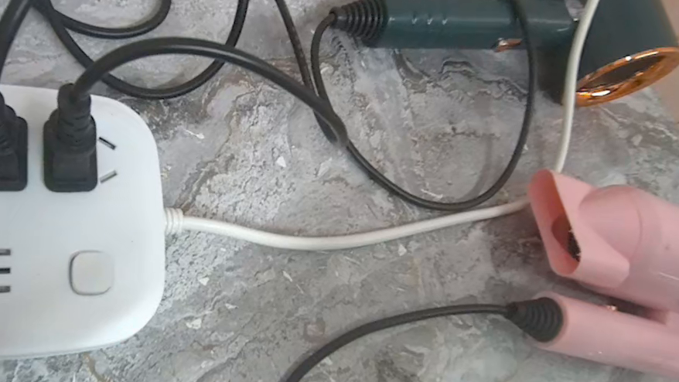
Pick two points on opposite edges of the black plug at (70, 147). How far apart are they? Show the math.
Real size ≈ 3.9 cm
Endpoints: (70, 84), (70, 192)
Size in pixels = 192 - 84 = 108 px
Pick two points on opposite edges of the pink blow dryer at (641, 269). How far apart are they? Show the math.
Real size ≈ 9.8 cm
Endpoints: (621, 366), (657, 197)
Size in pixels = √((657 - 621)² + (366 - 197)²) = 173 px
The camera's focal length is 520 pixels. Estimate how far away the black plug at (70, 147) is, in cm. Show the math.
Depth = focal length · real size / size in pixels = 520 · 3.9 / 108 = 18.8 cm
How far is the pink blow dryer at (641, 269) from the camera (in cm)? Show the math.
Depth = focal length · real size / size in pixels = 520 · 9.8 / 173 = 29.5 cm
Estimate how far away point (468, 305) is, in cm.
29.3
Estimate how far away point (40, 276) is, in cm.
18.8
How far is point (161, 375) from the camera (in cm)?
22.5
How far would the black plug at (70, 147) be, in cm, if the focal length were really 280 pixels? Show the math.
Depth = focal length · real size / size in pixels = 280 · 3.9 / 108 = 10.1 cm
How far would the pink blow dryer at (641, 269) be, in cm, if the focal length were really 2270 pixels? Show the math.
Depth = focal length · real size / size in pixels = 2270 · 9.8 / 173 = 128.6 cm
